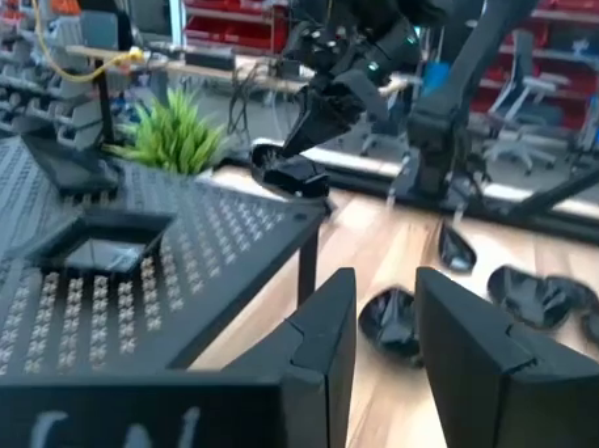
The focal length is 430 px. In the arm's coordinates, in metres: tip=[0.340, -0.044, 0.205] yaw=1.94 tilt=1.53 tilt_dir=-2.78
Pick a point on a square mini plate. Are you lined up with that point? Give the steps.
Square mini plate: pixel (102, 244)
Spot straight below the gripper: below the picture
Error right in the picture ~ -0.148 m
Error up in the picture ~ 0.133 m
Picture right, in the arm's axes = (cos(yaw), sin(yaw)) = (cos(1.94), sin(1.94)) = (-0.361, 0.933)
Picture up, in the arm's axes = (-sin(yaw), cos(yaw)) = (-0.933, -0.361)
Move = error right * picture right + error up * picture up = -0.148 * (-0.361, 0.933) + 0.133 * (-0.933, -0.361) = (-0.071, -0.186) m
Target = tip + move = (0.340, -0.044) + (-0.071, -0.186) = (0.269, -0.230) m
Length of the move = sqrt((-0.071)**2 + (-0.186)**2) = 0.199 m
Lined up (within 0.02 m)? 0.199 >= 0.02, so no
